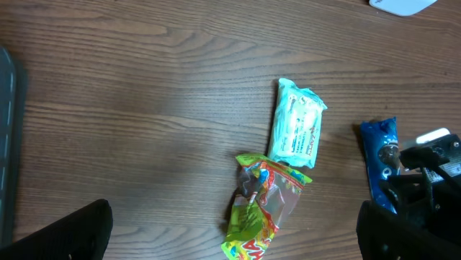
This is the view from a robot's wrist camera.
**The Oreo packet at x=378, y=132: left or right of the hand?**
right

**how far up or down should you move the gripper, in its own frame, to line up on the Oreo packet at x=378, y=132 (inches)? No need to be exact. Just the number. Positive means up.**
-4

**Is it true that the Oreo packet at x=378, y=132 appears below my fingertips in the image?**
no

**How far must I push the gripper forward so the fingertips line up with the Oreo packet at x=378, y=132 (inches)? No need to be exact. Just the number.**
10

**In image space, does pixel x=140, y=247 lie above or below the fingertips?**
below

